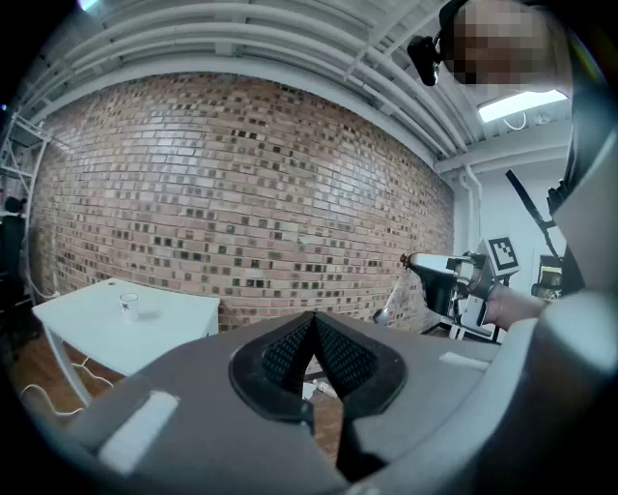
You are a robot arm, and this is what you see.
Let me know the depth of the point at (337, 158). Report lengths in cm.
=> around 97.8 cm
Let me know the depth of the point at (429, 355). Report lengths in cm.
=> around 4.7 cm
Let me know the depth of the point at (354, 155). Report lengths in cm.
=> around 103.1 cm
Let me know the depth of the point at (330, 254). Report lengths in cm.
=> around 99.0 cm
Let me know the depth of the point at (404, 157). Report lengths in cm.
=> around 126.3 cm
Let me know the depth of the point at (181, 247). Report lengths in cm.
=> around 66.5 cm
